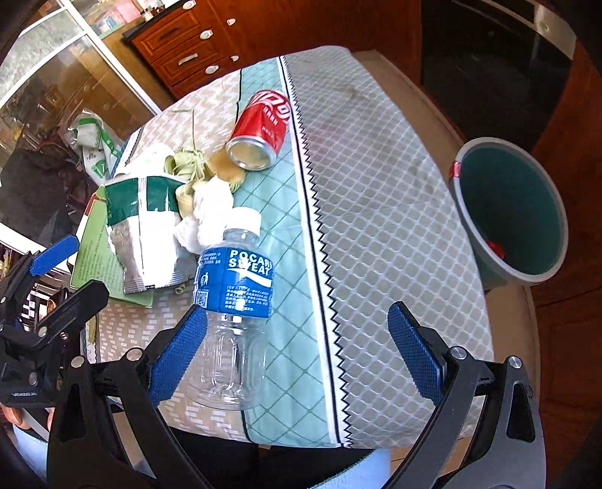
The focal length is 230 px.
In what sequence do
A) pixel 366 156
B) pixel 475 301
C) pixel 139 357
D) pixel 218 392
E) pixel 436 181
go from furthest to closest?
pixel 366 156
pixel 436 181
pixel 475 301
pixel 218 392
pixel 139 357

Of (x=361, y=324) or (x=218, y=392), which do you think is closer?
(x=218, y=392)

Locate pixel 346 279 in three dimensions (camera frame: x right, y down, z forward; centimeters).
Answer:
(4.1, 3.0, 18.8)

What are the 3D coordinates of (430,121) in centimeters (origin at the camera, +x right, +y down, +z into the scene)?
(56.8, -51.6, 76.9)

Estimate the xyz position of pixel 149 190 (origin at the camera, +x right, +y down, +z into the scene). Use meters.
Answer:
(-0.149, -0.052, 0.195)

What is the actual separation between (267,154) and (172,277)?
15.5cm

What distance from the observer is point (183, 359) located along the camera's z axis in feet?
0.267

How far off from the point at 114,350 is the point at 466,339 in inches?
16.79

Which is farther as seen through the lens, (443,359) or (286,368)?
(286,368)

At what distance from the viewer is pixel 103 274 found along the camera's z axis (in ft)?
0.544

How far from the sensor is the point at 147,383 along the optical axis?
55 mm

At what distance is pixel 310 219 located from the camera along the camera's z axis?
0.217m

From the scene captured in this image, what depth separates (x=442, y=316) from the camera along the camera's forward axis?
0.155 metres

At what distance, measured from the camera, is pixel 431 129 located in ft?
2.484

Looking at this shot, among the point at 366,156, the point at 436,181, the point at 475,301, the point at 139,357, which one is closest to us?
the point at 139,357

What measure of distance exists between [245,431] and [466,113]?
967 millimetres

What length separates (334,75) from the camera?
0.294m

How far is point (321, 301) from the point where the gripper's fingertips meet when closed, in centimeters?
6.3

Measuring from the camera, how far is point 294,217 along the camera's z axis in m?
0.223

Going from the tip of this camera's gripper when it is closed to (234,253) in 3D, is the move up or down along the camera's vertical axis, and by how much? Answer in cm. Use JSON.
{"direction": "up", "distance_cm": 2.9}

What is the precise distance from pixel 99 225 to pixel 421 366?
0.280 meters

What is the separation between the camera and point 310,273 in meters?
0.198

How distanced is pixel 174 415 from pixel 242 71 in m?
0.583

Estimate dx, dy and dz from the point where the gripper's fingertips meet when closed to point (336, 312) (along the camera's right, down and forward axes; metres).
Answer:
(0.031, 0.021, 0.053)

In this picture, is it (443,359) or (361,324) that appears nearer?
(443,359)

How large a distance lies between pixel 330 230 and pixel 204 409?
0.726 feet

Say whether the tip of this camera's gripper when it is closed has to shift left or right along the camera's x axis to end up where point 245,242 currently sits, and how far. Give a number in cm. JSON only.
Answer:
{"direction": "left", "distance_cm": 4.1}
